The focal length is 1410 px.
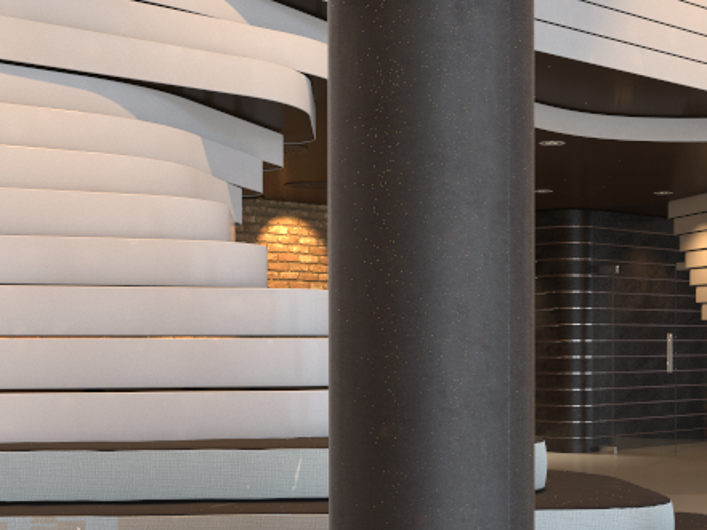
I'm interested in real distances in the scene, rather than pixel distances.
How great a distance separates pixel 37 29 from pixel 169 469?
86.1 inches

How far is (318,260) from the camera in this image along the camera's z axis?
13473 mm

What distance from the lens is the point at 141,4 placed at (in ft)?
20.6

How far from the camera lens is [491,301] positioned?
2426 mm

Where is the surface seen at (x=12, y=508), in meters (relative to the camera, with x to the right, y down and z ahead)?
(-1.04, 0.75, 4.44)

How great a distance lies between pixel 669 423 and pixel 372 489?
12.8 metres

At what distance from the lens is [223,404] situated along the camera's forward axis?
4.84 m

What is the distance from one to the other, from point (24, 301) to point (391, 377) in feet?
9.19

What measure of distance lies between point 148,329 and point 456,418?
9.13 ft

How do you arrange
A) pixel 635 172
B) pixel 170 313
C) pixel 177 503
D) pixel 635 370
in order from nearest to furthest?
pixel 177 503 < pixel 170 313 < pixel 635 172 < pixel 635 370

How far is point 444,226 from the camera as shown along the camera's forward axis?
241cm

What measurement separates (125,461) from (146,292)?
749mm

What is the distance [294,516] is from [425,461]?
1944 millimetres

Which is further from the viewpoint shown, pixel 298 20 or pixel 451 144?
pixel 298 20

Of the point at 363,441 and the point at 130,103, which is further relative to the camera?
the point at 130,103

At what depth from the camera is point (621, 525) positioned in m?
4.28

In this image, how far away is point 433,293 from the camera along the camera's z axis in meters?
2.40

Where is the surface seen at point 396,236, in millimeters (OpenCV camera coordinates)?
(75, -48, 2420)

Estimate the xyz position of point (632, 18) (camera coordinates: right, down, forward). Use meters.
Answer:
(1.71, -1.51, 8.62)

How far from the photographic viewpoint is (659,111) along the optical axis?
1003 centimetres

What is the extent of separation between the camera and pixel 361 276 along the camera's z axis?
96.6 inches

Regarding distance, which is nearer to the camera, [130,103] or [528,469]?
[528,469]

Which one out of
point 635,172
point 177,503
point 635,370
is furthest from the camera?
point 635,370
